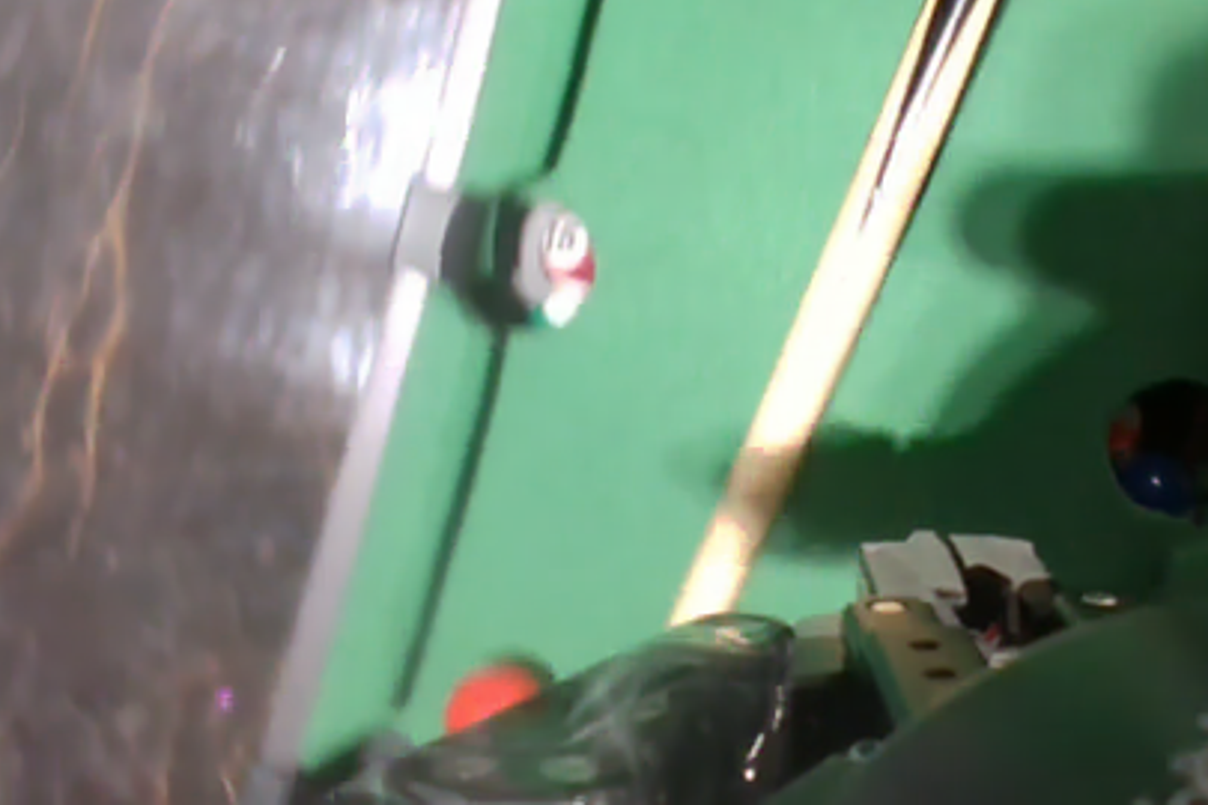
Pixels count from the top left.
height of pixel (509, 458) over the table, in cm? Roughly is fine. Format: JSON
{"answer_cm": 6}

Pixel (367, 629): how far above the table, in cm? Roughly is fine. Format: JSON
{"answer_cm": 7}

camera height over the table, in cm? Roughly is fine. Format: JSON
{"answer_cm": 40}

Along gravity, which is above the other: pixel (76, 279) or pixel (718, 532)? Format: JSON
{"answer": "pixel (718, 532)"}

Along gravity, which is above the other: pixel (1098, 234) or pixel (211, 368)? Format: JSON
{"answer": "pixel (1098, 234)"}

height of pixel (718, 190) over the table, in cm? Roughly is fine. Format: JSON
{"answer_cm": 6}

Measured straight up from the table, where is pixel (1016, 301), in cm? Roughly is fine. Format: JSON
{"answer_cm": 5}

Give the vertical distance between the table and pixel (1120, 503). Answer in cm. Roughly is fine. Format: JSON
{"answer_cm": 5}

